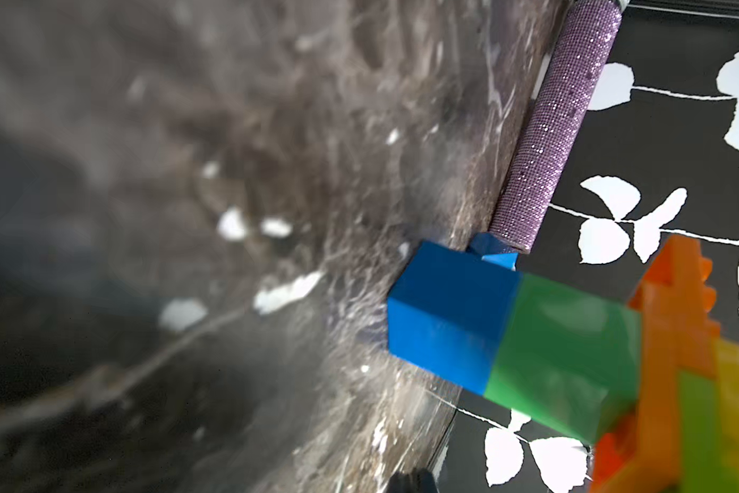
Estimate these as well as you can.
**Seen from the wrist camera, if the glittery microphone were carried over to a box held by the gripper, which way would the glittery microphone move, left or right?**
Left.

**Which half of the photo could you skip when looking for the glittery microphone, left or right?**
Left.

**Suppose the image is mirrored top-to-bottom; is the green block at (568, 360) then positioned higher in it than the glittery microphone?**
Yes.

